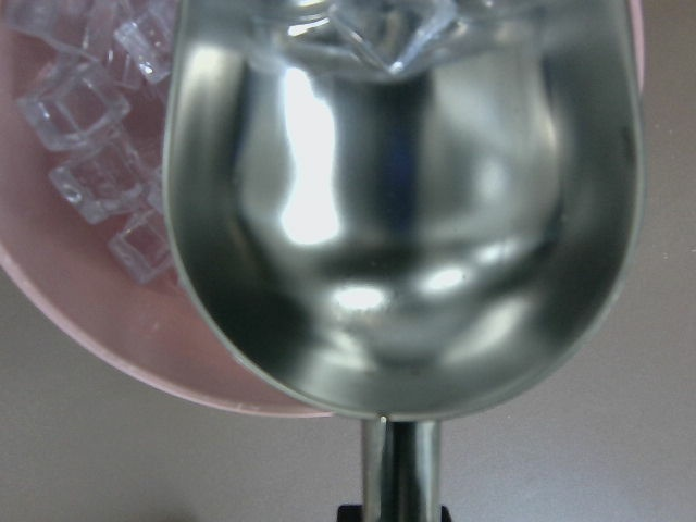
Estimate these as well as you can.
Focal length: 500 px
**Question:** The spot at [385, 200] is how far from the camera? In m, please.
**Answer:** About 0.13 m from the camera.

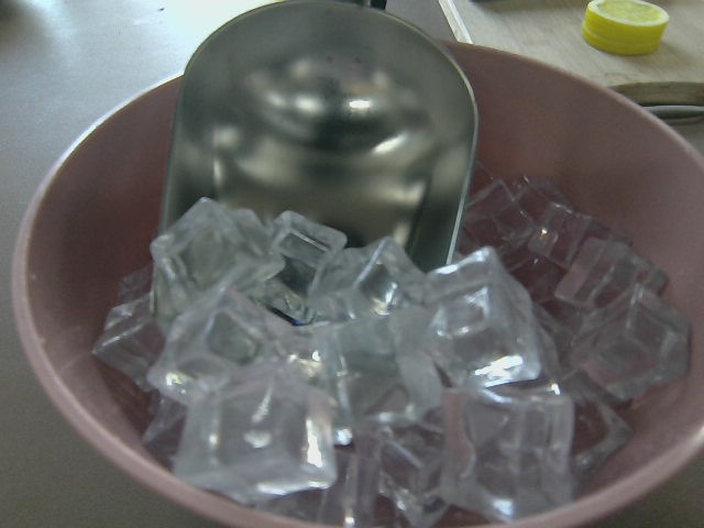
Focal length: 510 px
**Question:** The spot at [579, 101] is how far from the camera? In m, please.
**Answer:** About 0.20 m from the camera.

